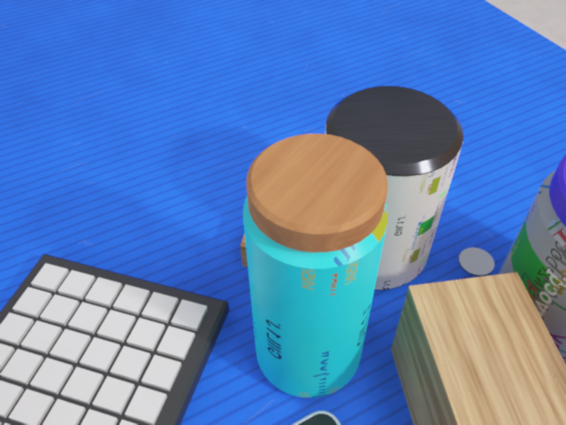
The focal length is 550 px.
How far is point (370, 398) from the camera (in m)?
0.307
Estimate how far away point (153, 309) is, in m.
0.328
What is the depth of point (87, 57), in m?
0.540
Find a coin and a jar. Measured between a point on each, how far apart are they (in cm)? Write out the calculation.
Coin: pixel (476, 262), depth ≈ 36.7 cm
Jar: pixel (313, 258), depth ≈ 21.3 cm
Difference in the image plane ≈ 11.8 cm
Depth difference = 36.7 − 21.3 = 15.4 cm
Total distance = √(difference in the image plane² + depth difference²) = √(11.8² + 15.4²) = 19.4 cm
